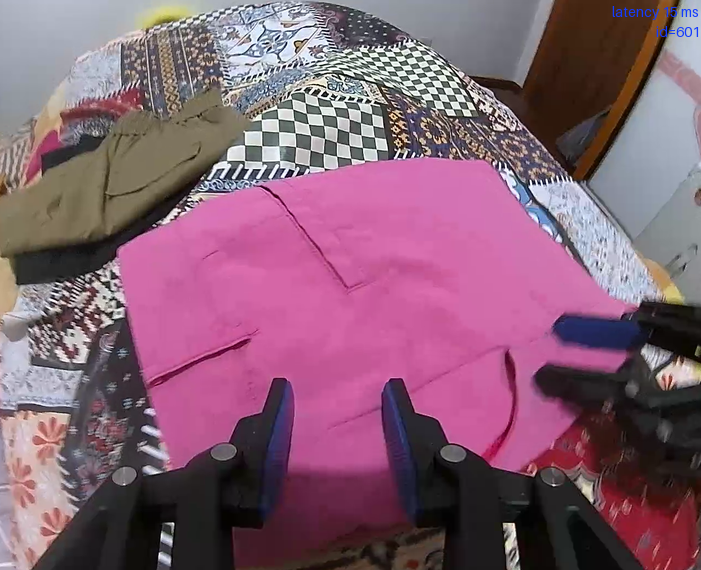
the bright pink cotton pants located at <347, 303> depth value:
15 cm
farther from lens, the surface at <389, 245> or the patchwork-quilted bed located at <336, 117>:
The patchwork-quilted bed located at <336, 117>
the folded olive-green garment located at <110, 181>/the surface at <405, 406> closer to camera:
The surface at <405, 406>
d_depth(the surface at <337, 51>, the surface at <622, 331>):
36 cm
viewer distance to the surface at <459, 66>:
167 cm
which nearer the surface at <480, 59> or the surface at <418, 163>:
The surface at <418, 163>
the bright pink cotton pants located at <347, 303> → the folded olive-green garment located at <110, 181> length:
34 cm
